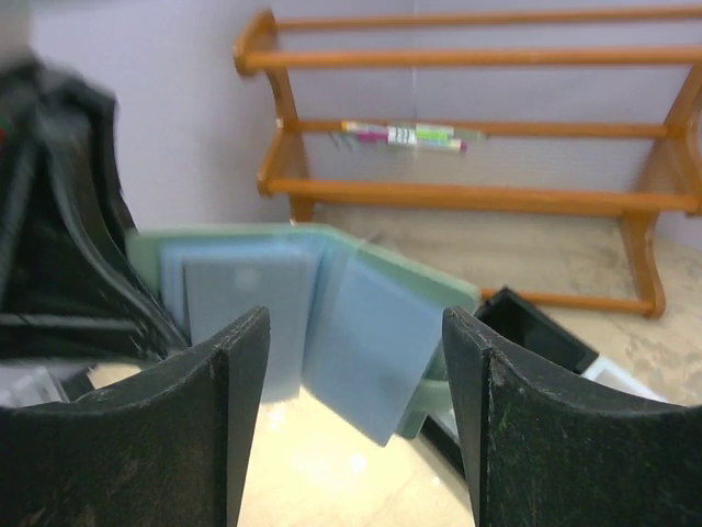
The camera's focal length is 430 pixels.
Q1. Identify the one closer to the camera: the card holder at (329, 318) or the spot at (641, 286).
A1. The card holder at (329, 318), I think.

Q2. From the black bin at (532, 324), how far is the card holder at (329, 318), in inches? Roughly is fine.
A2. ~13 in

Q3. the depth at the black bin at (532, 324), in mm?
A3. It's about 479 mm away.

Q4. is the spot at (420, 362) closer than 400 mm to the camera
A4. Yes

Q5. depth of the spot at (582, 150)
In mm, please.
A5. That's 542 mm.

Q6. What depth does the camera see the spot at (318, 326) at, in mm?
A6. 214 mm, roughly.

